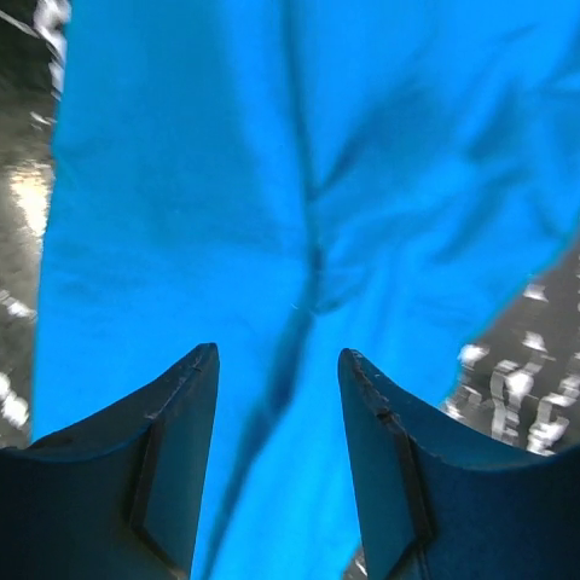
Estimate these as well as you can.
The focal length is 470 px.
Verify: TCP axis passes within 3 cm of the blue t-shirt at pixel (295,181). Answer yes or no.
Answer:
Yes
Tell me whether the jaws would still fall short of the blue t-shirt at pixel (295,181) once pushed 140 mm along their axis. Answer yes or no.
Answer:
No
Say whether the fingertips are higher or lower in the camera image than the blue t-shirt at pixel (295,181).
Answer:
Lower
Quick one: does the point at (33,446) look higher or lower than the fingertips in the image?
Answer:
Lower
